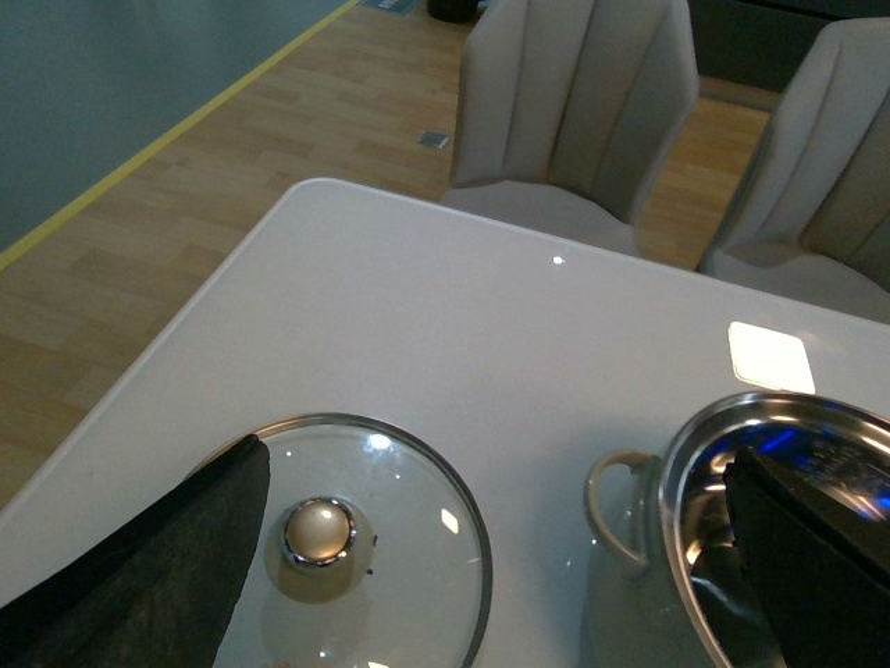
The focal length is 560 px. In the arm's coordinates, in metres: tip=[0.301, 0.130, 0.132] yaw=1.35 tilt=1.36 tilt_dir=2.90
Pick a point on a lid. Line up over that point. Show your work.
Lid: pixel (405, 517)
Where the gripper would land: below the image
Error right in the image ≈ 0.004 m
Error up in the image ≈ 0.165 m
Image right, in the arm's axes = (cos(yaw), sin(yaw)) = (cos(1.35), sin(1.35)) = (0.219, 0.976)
Image up, in the arm's axes = (-sin(yaw), cos(yaw)) = (-0.976, 0.219)
Move = error right × image right + error up × image up = 0.004 × (0.219, 0.976) + 0.165 × (-0.976, 0.219) = (-0.160, 0.040) m
New position = tip + move = (0.301, 0.130) + (-0.160, 0.040) = (0.141, 0.170) m
Length of the move = √((-0.160)² + 0.040²) = 0.165 m
Lined up before moving (within 0.02 m)? 0.165 ≥ 0.02, so no
